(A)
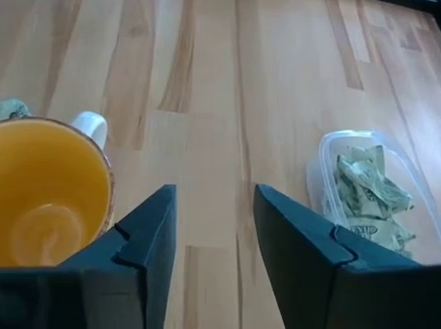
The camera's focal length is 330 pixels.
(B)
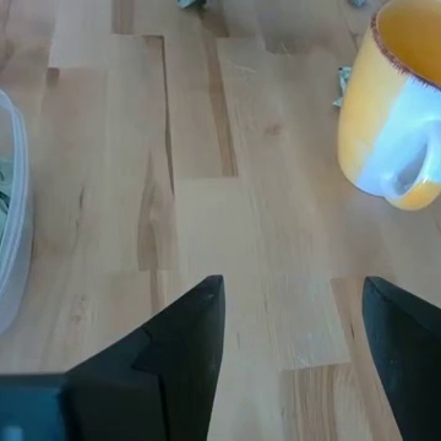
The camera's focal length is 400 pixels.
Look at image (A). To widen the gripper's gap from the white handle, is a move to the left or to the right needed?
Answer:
Right
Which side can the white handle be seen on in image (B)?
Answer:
Right
